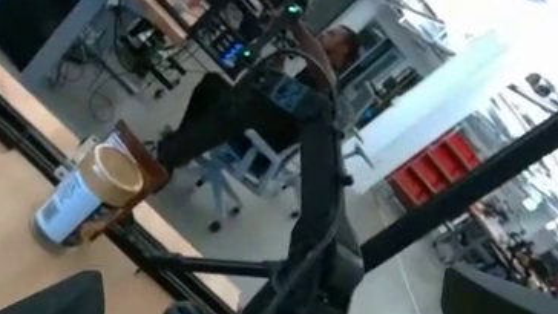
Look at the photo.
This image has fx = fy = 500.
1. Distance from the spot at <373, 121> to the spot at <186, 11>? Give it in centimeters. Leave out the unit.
273.8
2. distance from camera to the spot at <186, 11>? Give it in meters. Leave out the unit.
2.199
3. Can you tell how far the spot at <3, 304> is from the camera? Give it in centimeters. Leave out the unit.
38.0
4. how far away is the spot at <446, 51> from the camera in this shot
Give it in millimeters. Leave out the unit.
5021
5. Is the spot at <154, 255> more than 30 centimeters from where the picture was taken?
yes
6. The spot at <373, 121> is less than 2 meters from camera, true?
no
